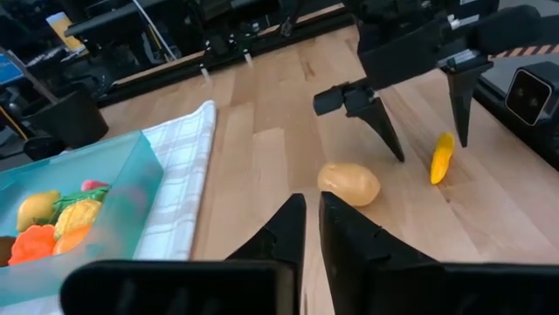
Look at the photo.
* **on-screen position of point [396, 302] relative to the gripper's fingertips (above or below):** below
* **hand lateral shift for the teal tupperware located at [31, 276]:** left 0.248 meters
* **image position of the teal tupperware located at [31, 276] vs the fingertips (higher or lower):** lower
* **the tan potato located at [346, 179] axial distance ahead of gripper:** 0.138 meters
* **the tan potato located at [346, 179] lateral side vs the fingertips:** right
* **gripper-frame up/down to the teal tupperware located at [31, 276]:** down 0.138 meters
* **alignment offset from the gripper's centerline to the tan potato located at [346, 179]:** right 0.047 meters, down 0.048 meters
